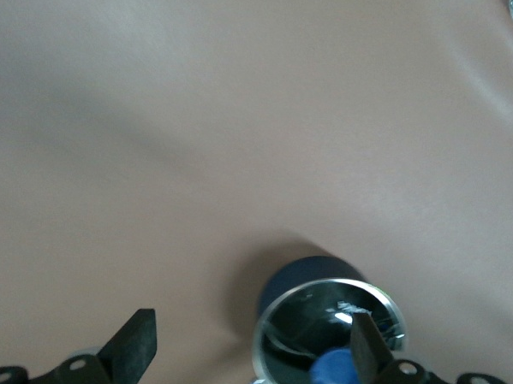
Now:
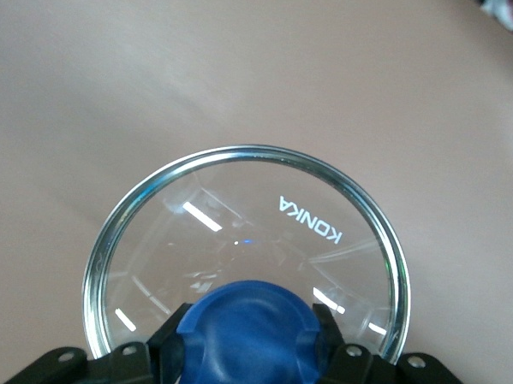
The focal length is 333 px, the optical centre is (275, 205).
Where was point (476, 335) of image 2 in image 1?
[402, 228]
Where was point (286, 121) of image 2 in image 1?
out of view
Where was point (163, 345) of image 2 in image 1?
on the gripper
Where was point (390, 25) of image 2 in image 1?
out of view
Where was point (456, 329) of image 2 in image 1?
[380, 221]
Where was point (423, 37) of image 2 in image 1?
out of view
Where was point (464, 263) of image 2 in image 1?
[384, 147]
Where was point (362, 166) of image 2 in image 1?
[263, 34]
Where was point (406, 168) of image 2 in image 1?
[313, 37]
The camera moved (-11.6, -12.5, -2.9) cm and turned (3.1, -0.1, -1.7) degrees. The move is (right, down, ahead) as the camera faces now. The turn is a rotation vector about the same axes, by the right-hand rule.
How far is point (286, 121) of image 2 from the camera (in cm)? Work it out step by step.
Same point in image 1: out of view, so can't triangulate
Depth by eye ≈ 40.2 cm
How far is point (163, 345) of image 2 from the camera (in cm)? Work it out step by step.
Same point in image 1: it moves with the camera, so can't triangulate
Depth by eye ≈ 11.8 cm
